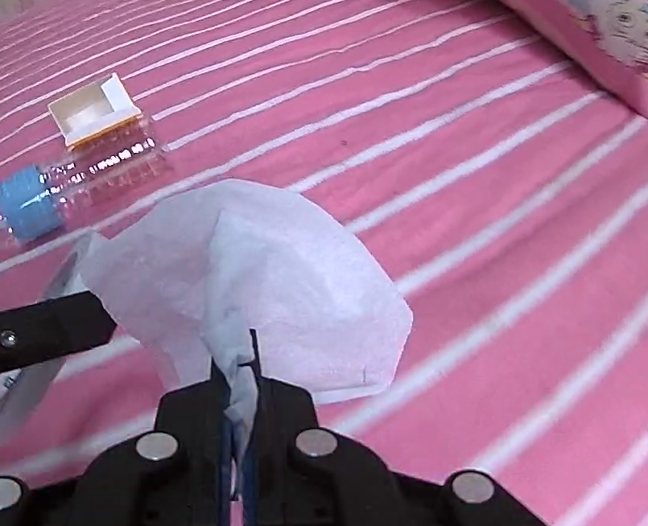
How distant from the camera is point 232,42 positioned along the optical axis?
60.4 centimetres

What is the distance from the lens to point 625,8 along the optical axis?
14.45 inches

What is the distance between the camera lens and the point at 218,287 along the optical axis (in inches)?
4.92

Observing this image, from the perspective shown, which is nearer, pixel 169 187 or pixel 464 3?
pixel 169 187

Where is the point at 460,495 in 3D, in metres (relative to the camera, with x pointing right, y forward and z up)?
(0.024, 0.074, -0.038)

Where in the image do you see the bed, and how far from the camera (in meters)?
(513, 196), 0.374 meters

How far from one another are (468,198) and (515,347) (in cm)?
13.7

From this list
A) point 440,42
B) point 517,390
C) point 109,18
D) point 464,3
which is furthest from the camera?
point 109,18

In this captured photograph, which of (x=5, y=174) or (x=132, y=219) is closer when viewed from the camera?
(x=132, y=219)

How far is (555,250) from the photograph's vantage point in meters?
0.328

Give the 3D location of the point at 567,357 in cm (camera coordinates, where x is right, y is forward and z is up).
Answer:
(15.0, 27.3, -5.8)

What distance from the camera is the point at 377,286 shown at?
14.2 cm

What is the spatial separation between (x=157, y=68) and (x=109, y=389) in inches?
17.74

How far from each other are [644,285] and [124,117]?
0.418 meters

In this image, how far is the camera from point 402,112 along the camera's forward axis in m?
0.460

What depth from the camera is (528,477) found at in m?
0.232

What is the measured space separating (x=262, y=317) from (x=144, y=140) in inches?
13.08

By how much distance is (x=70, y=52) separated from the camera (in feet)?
2.214
